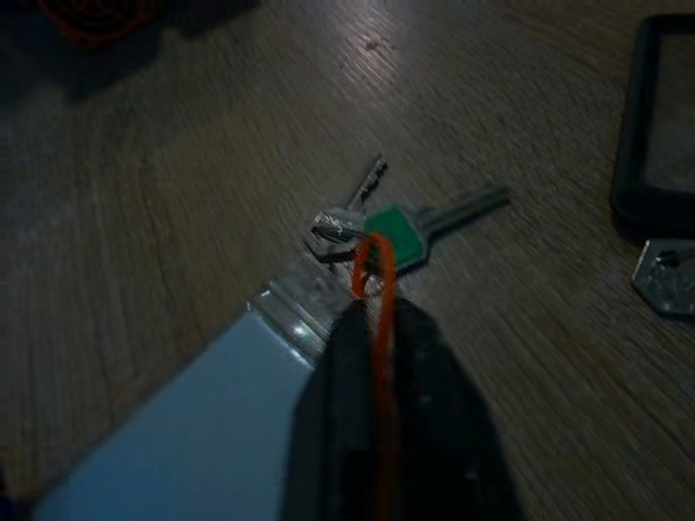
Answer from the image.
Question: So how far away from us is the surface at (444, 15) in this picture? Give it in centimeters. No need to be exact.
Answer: Approximately 18 cm

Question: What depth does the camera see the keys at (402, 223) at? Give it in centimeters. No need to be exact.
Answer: Approximately 12 cm

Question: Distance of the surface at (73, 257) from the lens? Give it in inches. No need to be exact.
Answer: Approximately 6 in

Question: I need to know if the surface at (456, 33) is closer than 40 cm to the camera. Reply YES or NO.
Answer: YES

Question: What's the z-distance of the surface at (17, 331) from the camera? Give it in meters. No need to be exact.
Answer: Approximately 0.13 m

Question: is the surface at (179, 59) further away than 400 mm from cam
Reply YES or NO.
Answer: NO

